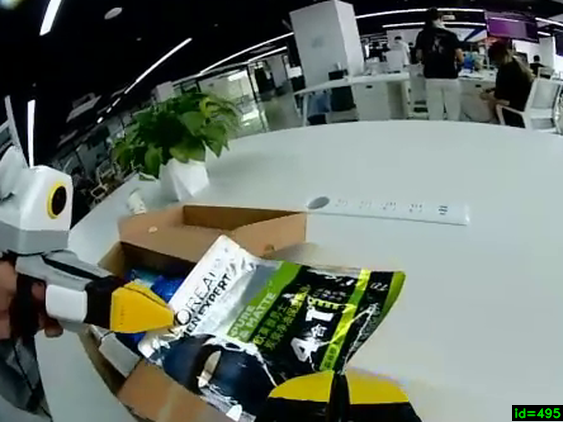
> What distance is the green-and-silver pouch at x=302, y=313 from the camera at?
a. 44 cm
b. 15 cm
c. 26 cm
b
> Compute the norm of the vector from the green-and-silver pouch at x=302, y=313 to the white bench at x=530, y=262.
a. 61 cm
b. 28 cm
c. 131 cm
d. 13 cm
b
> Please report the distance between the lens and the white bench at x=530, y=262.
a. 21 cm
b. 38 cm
a
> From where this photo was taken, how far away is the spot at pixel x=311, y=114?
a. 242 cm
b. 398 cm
b
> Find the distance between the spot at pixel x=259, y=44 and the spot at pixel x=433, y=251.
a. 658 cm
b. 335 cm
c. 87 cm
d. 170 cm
a
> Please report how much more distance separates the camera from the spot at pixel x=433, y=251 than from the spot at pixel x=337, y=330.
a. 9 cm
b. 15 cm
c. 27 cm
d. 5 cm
b
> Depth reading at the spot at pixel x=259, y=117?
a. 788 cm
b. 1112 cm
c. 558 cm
c
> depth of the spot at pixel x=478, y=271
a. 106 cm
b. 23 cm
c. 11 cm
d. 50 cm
b
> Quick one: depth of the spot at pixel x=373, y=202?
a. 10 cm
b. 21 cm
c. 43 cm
c
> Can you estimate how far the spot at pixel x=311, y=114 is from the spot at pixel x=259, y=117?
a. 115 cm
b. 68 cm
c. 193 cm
c
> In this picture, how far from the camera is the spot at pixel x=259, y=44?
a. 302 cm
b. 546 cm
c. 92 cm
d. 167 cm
b
